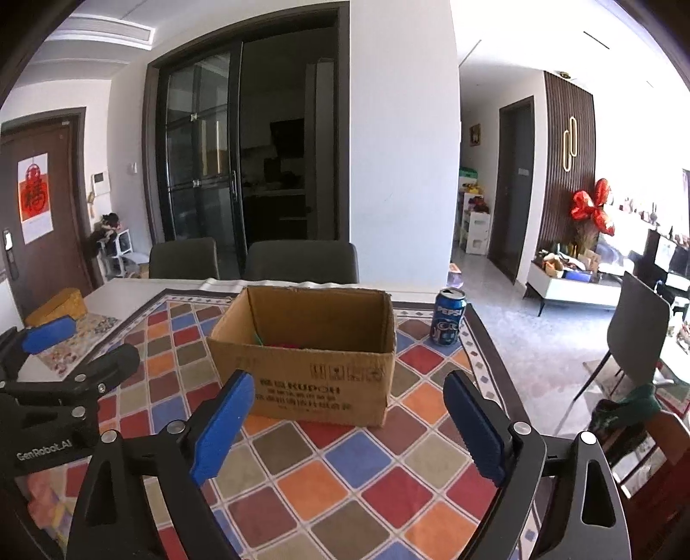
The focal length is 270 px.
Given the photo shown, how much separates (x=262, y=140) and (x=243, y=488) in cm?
317.5

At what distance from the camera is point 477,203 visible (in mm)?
3215

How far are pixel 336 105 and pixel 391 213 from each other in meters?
0.699

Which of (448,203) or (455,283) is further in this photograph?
(455,283)

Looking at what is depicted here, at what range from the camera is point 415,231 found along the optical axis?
1.437m

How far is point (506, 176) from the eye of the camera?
2.711m

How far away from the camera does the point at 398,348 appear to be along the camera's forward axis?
519 mm

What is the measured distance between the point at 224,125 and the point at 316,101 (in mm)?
620

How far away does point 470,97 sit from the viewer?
277.9cm

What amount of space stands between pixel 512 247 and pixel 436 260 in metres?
1.972

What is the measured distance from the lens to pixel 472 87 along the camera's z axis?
2473 mm

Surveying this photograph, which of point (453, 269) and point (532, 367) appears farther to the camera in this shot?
point (453, 269)

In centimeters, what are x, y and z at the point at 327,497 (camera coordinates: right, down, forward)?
(-2.5, 24.2, 25.4)

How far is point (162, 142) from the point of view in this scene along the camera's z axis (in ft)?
4.479

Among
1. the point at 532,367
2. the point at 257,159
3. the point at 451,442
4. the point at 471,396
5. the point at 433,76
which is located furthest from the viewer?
the point at 257,159

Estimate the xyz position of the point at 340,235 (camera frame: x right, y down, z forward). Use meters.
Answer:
(-0.051, -0.349, 1.492)

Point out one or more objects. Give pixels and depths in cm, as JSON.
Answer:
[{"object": "open cardboard box", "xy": [311, 358], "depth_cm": 28.5}, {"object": "Pepsi can", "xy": [449, 317], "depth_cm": 48.3}]

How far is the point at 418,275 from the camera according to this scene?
1.555 metres
